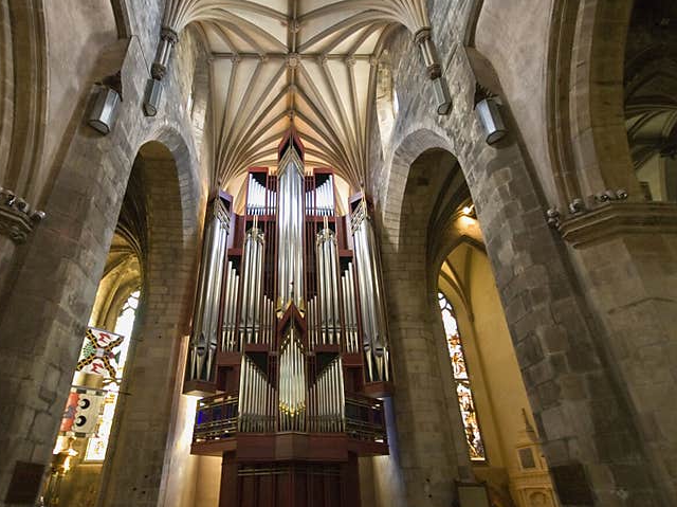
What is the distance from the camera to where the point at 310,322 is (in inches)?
391

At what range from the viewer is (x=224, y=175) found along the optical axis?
1332 centimetres

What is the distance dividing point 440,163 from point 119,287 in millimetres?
13068

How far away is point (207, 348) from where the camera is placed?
339 inches

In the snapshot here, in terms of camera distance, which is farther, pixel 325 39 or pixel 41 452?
pixel 325 39

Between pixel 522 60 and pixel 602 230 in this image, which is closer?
pixel 602 230

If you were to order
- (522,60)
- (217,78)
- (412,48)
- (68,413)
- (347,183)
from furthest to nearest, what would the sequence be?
(347,183) → (217,78) → (412,48) → (68,413) → (522,60)

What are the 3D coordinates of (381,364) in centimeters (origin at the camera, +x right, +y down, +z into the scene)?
(93, 258, 894)

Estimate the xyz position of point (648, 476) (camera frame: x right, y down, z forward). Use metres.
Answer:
(2.87, 2.11, 3.82)

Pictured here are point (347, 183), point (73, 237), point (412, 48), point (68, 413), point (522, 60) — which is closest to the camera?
point (73, 237)

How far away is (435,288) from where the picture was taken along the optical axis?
1192 centimetres

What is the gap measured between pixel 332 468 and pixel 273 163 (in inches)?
468

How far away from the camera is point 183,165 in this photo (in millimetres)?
9644

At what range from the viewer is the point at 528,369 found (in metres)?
5.04

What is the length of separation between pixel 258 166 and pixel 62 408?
11.9m

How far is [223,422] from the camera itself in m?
8.04

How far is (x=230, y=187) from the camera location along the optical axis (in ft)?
50.1

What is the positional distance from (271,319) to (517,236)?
20.4ft

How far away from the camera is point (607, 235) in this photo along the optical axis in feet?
16.1

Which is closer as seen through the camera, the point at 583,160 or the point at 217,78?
the point at 583,160

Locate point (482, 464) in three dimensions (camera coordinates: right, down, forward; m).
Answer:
(4.62, 6.90, 12.74)

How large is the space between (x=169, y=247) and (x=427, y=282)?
742cm

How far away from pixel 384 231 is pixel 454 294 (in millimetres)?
6036
